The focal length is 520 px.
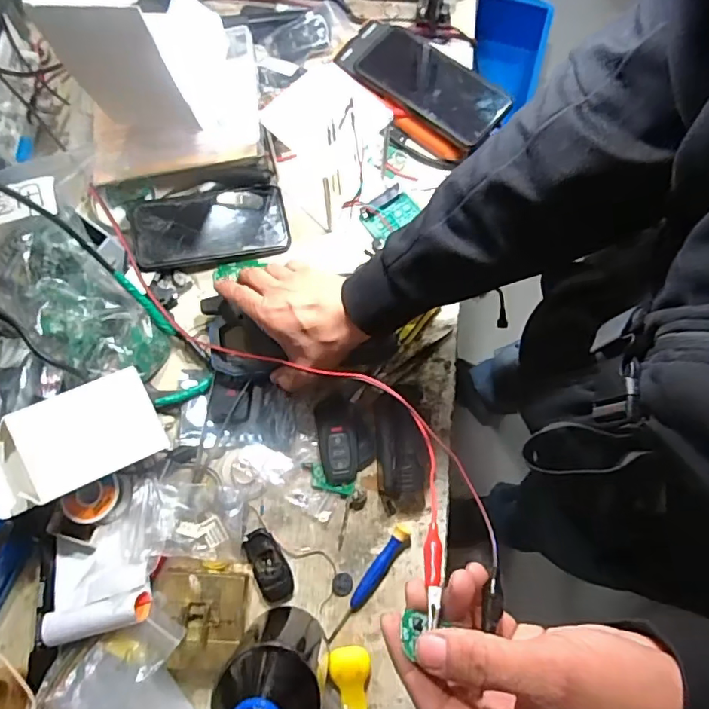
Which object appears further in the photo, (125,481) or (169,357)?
(169,357)

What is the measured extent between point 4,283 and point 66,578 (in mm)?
273

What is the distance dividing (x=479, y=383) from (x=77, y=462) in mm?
826

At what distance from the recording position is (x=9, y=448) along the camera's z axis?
0.452 m

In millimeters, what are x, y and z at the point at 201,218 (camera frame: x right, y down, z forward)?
(-162, -142, 552)

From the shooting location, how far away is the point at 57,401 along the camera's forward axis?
45.1 cm

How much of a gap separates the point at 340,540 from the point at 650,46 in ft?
1.451

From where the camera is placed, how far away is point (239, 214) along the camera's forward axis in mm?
557

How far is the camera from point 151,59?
0.433 m

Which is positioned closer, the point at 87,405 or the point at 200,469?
the point at 87,405

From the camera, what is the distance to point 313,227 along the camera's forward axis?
57.5 centimetres

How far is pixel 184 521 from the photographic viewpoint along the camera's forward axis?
1.567 ft

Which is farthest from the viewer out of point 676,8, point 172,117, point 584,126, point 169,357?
point 169,357

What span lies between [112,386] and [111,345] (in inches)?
1.91

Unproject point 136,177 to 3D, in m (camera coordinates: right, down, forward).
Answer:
(-0.228, -0.183, 0.546)

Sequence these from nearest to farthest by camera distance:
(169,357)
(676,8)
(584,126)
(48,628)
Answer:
1. (676,8)
2. (584,126)
3. (48,628)
4. (169,357)

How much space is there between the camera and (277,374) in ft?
1.614

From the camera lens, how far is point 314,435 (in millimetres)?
525

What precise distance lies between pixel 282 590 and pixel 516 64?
57.19 inches

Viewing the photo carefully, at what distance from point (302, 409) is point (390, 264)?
20.2cm

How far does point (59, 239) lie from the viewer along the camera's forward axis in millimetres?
471

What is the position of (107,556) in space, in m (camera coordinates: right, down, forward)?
(-0.227, 0.186, 0.472)
